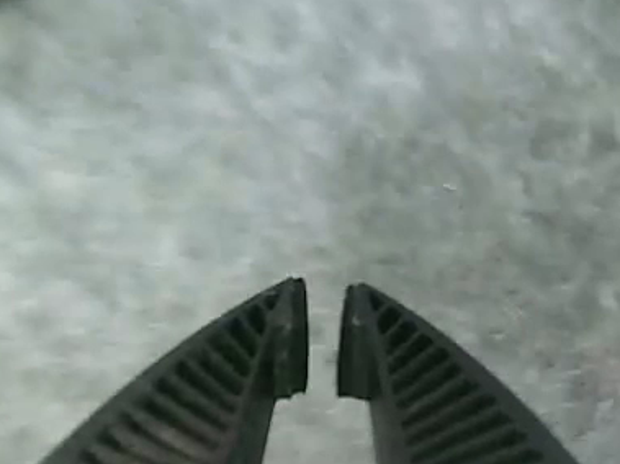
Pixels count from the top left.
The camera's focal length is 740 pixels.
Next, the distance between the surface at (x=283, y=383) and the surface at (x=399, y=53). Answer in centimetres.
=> approximately 6.6 cm
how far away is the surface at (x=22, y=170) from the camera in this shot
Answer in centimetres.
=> approximately 14.4 cm
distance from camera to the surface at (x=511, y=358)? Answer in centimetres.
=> approximately 15.3 cm
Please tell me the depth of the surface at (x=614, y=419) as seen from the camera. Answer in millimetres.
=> approximately 157 mm
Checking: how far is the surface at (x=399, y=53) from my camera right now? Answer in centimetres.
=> approximately 14.0 cm
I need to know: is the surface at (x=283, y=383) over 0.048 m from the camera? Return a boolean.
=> true
